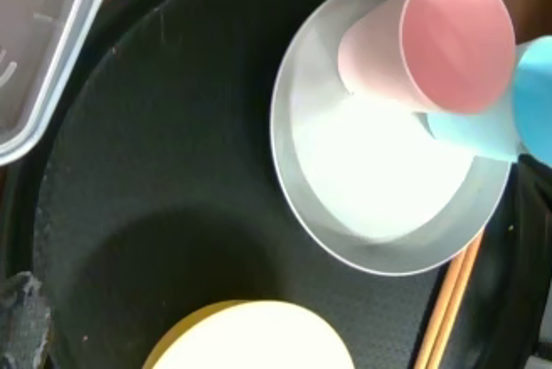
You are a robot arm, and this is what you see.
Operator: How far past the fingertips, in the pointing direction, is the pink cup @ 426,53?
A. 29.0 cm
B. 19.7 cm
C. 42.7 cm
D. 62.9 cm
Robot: B
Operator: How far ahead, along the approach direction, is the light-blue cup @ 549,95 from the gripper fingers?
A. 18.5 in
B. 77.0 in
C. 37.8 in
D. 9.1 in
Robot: D
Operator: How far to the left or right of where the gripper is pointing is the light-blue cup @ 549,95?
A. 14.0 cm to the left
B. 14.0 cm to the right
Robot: B
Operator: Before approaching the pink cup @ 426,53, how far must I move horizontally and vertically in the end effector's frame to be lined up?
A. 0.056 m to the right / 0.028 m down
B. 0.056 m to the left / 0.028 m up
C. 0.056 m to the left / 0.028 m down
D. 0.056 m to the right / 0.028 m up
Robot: A
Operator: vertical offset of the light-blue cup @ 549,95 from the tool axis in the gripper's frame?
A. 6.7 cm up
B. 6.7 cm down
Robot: B
